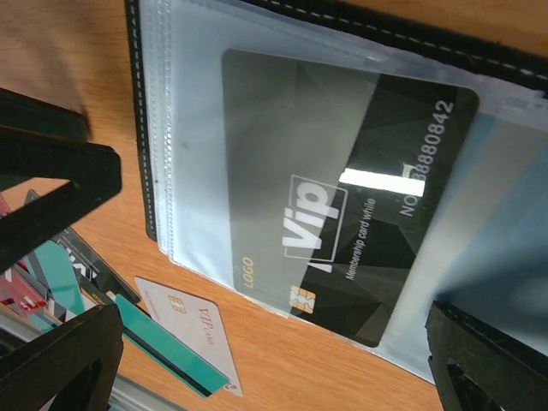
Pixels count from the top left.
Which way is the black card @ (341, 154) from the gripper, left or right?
right
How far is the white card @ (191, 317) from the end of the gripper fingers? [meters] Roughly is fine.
0.09 m
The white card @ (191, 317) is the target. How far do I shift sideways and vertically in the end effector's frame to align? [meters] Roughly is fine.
left 0.04 m, down 0.06 m
